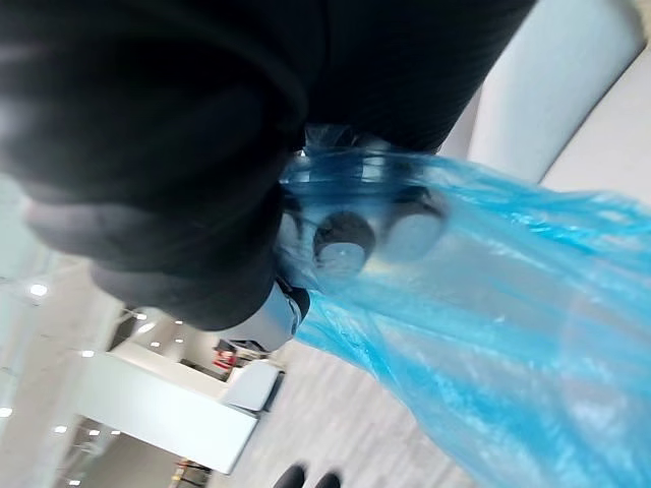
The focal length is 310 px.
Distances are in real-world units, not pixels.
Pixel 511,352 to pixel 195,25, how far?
7.1 in or so.
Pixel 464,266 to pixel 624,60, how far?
27.6 in or so.
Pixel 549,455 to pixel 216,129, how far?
8.9 in or so.
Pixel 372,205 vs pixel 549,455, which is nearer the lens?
That would be pixel 372,205.
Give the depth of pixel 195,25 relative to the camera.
That's 1.3 in.
